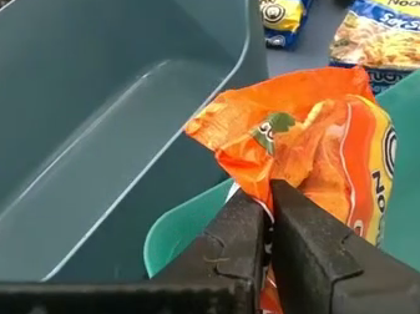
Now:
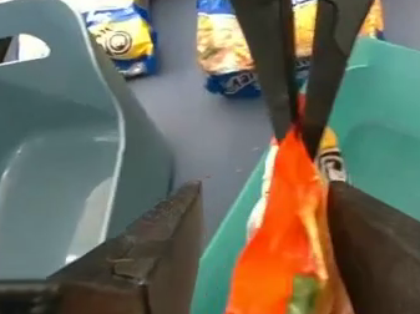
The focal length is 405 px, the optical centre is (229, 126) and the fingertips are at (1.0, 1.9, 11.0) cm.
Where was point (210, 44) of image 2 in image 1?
[346, 36]
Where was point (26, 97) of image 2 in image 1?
[185, 25]
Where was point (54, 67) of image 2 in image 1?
[216, 3]
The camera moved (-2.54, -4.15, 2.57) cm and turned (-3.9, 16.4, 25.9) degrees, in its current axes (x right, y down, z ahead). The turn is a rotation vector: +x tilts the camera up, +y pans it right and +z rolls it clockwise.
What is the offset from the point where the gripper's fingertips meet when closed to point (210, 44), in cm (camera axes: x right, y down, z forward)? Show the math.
Match in image 1: (346, 36)
Lens distortion: small
Without the rotation = (346, 36) rotated by (3.9, -16.4, -25.9) degrees = (176, -6)
Parallax in y = -6 - 44 = -50 px
Pixels from centre = -6 - 126 = -132 px
Depth = (focal length · move down - pixels from centre · move ahead) / parallax = (405 · (-4.15) - (-132) · 2.57) / (-50) = (-1680.75 - (-339.24)) / (-50) = -1341.51 / (-50) = 26.8 cm
Right of the camera = (x - centre x) · depth / focal length = (210 - 229) · 26.8 / 405 = -1.3 cm
Down from the camera = (y - centre y) · depth / focal length = (44 - 126) · 26.8 / 405 = -5.4 cm
Offset = (right, down, depth) - fingertips = (-1.3, -5.4, 26.8) - (1.0, 1.9, 11.0) = (-2.3, -7.3, 15.8) cm
Between the fingers? no
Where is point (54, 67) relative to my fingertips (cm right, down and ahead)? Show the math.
Match in image 1: (216, 3)
Lens distortion: small
Without the rotation = (216, 3) rotated by (3.9, -16.4, -25.9) degrees = (32, 10)
Parallax in y = 10 - 67 = -57 px
Pixels from centre = 10 - 126 = -116 px
Depth = (focal length · move down - pixels from centre · move ahead) / parallax = (405 · (-4.15) - (-116) · 2.57) / (-57) = (-1680.75 - (-298.12)) / (-57) = -1382.63 / (-57) = 24.3 cm
Right of the camera = (x - centre x) · depth / focal length = (54 - 229) · 24.3 / 405 = -10.5 cm
Down from the camera = (y - centre y) · depth / focal length = (67 - 126) · 24.3 / 405 = -3.5 cm
Offset = (right, down, depth) - fingertips = (-10.5, -3.5, 24.3) - (1.0, 1.9, 11.0) = (-11.5, -5.4, 13.3) cm
Between the fingers? no
